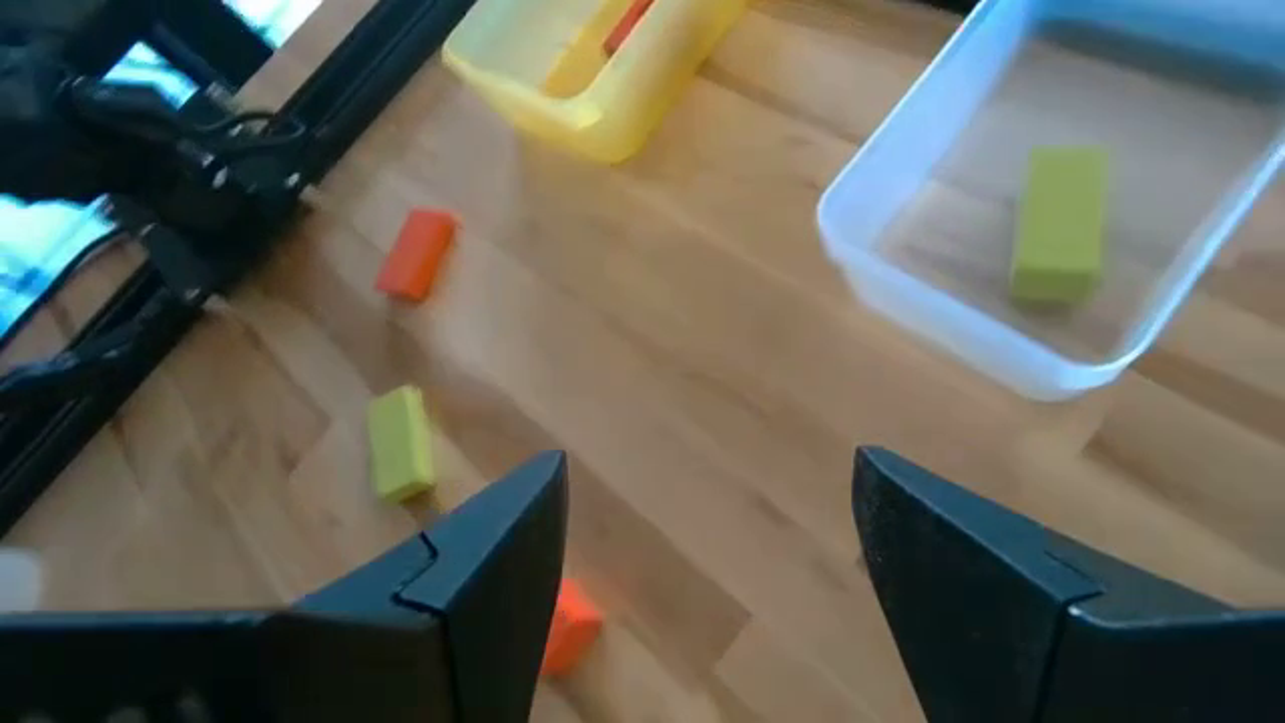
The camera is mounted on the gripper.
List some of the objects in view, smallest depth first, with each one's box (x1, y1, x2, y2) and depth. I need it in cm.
yellow-green block: [1010, 147, 1108, 303]; 26.8 cm
clear blue plastic bin: [819, 0, 1285, 400]; 30.1 cm
yellow-green block: [367, 386, 436, 502]; 37.0 cm
orange block: [375, 209, 458, 301]; 41.7 cm
yellow plastic bin: [444, 0, 747, 163]; 45.1 cm

